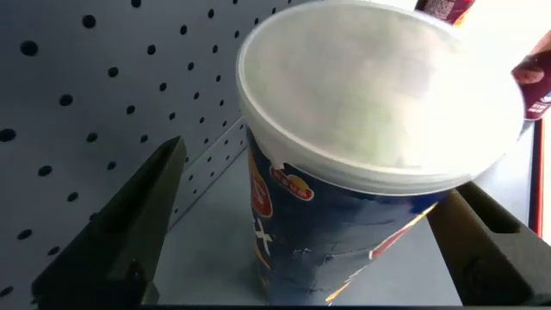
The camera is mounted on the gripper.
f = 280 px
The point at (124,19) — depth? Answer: 13.8 cm.
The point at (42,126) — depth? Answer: 13.5 cm.
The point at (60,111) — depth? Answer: 13.9 cm.
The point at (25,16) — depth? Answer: 11.2 cm.
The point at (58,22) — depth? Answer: 12.2 cm.
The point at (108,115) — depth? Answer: 15.5 cm.
